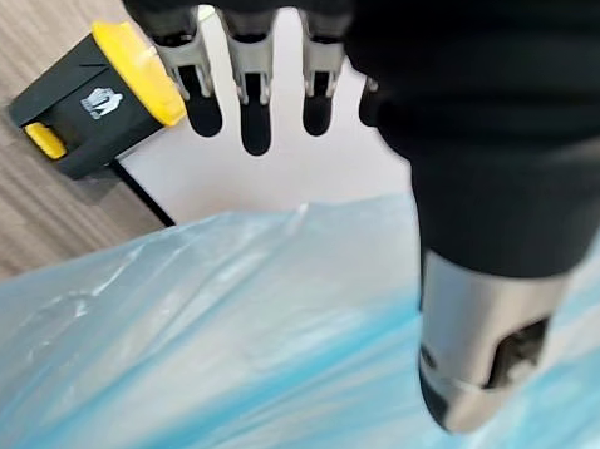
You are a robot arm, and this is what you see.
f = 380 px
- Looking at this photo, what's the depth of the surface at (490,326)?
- 6.1 cm
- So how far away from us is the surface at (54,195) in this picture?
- 106.6 cm
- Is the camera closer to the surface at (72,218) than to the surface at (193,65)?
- no
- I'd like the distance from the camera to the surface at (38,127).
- 106.0 cm
